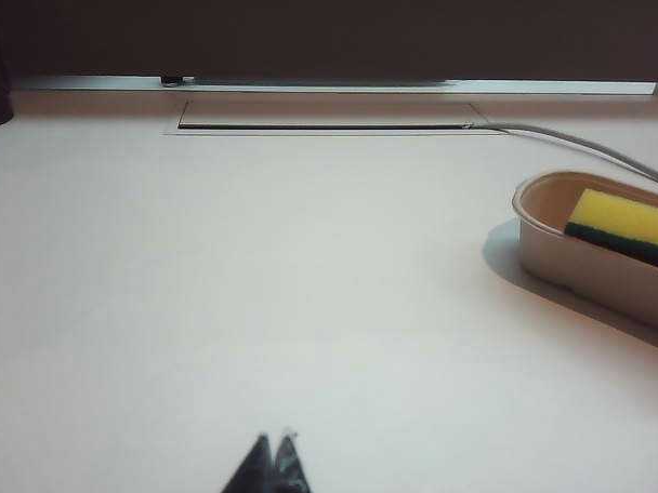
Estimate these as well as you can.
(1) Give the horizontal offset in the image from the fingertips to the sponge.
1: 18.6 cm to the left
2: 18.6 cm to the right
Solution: 2
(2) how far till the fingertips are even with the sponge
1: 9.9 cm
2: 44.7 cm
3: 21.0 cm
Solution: 3
